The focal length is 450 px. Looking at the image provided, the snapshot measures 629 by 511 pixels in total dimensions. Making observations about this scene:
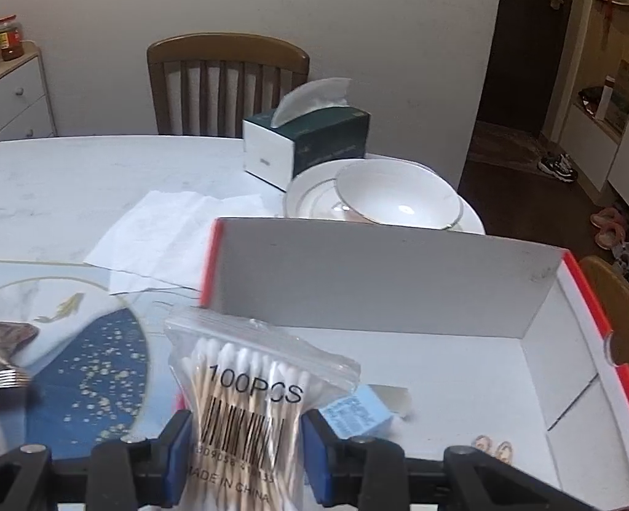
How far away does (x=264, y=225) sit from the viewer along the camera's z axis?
32.2cm

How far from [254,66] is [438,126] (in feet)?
1.813

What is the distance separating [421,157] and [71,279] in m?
1.164

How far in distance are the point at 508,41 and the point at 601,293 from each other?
263.0 cm

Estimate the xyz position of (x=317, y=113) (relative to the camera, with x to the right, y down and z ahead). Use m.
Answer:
(0.007, -0.177, 0.555)

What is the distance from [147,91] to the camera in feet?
4.049

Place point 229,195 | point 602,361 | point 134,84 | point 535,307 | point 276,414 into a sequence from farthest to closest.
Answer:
1. point 134,84
2. point 229,195
3. point 535,307
4. point 602,361
5. point 276,414

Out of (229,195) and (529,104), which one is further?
(529,104)

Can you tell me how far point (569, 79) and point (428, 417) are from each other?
297.7cm

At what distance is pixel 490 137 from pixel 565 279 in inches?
105.25

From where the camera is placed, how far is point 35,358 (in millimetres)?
329

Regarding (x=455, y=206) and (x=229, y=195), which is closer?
(x=455, y=206)

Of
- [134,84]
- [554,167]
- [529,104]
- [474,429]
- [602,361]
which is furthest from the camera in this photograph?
[529,104]

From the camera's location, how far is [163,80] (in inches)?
46.41

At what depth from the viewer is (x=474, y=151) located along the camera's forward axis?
249.9cm

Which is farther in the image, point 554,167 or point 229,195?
point 554,167

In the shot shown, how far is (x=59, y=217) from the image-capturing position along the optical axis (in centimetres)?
48.5

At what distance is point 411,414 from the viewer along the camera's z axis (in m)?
0.330

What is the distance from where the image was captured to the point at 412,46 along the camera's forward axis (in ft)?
3.784

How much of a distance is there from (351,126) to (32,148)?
1.639 feet

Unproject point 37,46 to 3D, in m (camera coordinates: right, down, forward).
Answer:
(-0.798, -0.669, 1.102)

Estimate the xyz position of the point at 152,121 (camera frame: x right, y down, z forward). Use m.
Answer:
(-0.476, -0.420, 1.296)

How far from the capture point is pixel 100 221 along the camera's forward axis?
1.587ft
